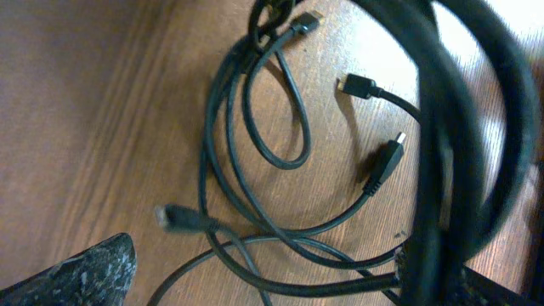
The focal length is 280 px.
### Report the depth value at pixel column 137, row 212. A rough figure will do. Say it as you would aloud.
Twenty-one centimetres.

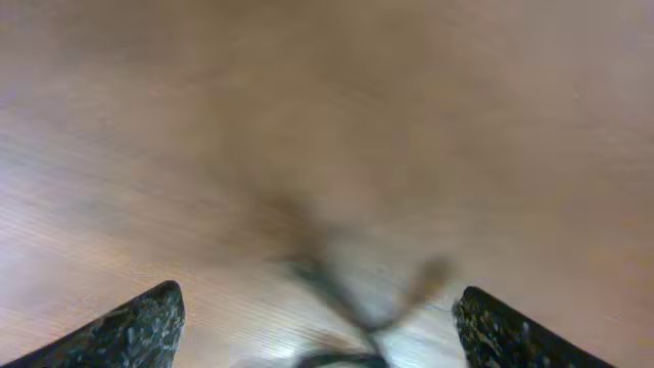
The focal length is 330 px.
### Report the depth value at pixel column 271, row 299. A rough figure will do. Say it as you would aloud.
Nineteen centimetres.

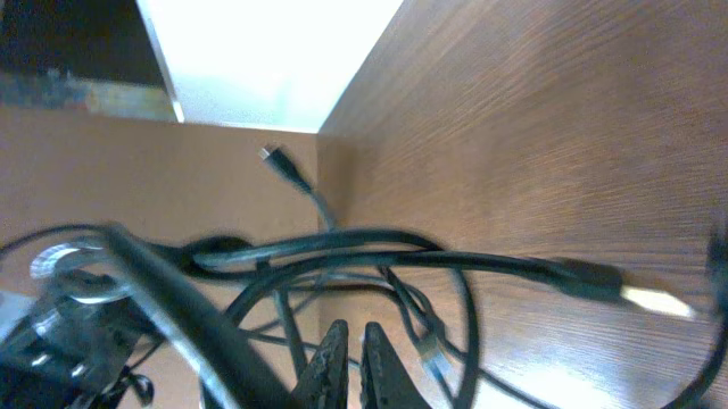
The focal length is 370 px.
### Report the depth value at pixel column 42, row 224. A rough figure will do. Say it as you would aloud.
Eighty-two centimetres.

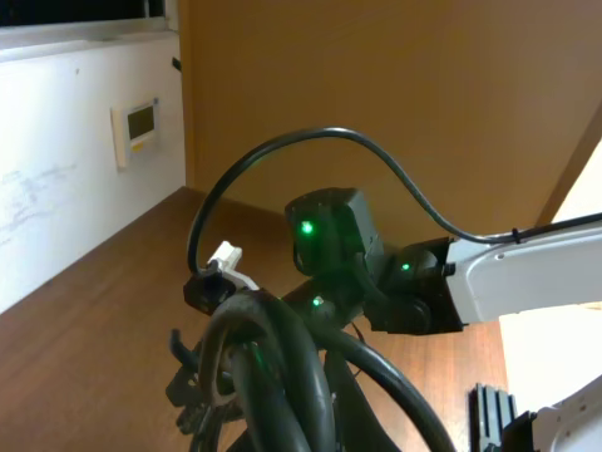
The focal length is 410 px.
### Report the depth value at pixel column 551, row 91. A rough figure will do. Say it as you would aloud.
Seventy centimetres.

